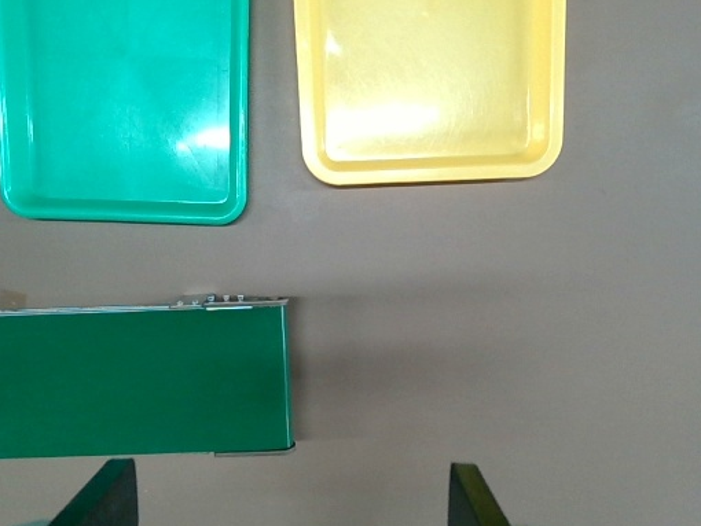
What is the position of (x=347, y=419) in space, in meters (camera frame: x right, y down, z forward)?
(-0.004, 0.179, 0.601)

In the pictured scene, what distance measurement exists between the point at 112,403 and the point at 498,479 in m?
0.438

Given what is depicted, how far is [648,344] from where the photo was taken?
606 millimetres

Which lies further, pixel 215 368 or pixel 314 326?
pixel 314 326

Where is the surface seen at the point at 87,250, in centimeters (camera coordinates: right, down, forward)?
(-28.6, -1.3, 56.8)

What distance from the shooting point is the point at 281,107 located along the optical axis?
0.560 metres

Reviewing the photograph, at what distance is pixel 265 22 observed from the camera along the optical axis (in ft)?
1.802

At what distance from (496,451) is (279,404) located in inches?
10.45

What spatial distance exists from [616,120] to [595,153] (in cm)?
4.0

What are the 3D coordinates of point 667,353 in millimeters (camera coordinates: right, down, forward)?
(360, 103, 608)

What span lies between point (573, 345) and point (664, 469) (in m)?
0.192

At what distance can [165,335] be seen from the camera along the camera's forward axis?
514mm

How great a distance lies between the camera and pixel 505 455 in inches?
24.16

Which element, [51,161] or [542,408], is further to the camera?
[542,408]

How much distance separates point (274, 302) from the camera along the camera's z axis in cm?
51.7

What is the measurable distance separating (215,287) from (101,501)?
46.5 centimetres

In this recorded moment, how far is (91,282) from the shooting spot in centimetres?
57.2

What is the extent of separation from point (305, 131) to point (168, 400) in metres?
0.306

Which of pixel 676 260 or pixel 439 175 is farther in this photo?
pixel 676 260

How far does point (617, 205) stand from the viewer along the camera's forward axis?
587mm

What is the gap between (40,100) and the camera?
54.8 centimetres

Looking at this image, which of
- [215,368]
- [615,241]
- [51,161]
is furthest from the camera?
[615,241]

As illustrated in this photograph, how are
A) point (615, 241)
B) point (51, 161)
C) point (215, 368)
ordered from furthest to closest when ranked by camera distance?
point (615, 241)
point (51, 161)
point (215, 368)
